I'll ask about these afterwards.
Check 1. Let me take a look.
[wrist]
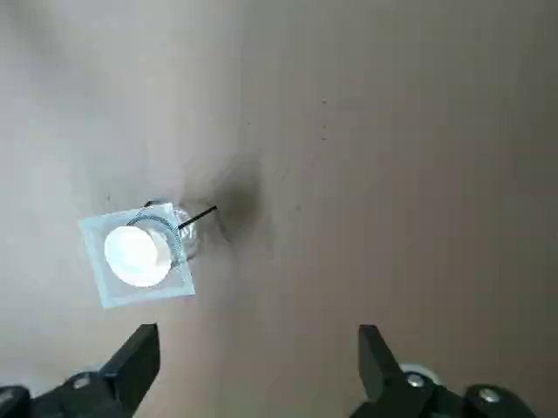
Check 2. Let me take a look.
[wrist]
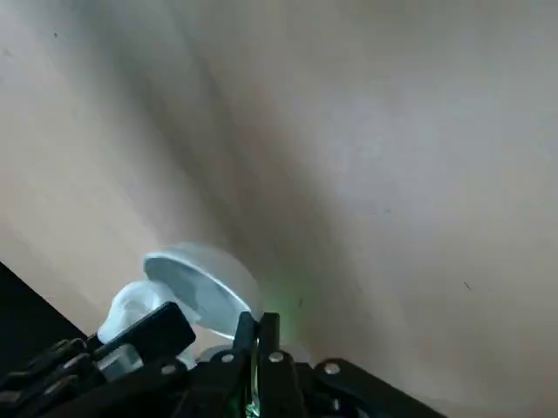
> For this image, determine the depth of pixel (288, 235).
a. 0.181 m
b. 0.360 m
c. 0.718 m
b.
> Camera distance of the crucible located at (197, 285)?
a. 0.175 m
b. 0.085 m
a.
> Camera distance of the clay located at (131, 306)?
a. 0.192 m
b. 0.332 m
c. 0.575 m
a.
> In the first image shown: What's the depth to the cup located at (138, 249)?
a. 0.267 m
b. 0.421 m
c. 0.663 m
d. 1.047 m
b.
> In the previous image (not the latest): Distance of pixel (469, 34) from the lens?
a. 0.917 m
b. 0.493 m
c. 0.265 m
b.
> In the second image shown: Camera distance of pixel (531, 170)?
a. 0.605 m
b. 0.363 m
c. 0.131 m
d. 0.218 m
d.
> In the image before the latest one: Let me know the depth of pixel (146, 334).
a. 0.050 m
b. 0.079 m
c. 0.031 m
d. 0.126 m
d.
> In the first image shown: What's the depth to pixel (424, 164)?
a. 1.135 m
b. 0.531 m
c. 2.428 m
b.
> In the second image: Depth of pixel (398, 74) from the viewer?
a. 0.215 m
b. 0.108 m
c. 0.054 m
a.
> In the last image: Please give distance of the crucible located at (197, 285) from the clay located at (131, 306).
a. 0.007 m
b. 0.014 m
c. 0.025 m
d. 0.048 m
d.
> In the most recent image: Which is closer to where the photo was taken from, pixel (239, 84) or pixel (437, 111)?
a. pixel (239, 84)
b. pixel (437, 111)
b.
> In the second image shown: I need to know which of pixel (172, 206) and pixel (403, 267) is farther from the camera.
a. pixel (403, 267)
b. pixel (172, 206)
b.
